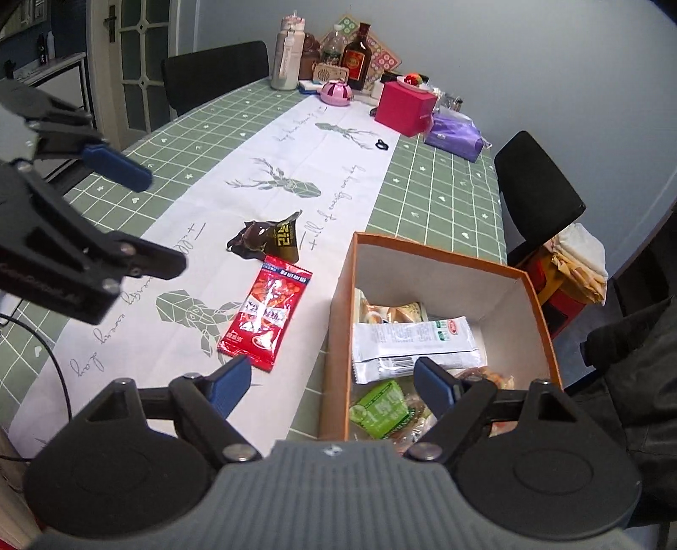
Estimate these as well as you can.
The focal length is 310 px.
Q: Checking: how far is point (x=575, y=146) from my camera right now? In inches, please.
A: About 31.8 inches.
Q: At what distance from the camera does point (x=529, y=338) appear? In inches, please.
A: Approximately 11.7 inches.
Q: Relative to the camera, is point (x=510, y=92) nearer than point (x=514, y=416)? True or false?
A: False.
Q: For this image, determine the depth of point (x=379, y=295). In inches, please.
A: Depth: 14.7 inches.
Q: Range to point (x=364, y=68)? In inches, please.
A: Somewhere near 35.0 inches.
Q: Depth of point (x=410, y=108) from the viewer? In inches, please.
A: Roughly 27.5 inches.
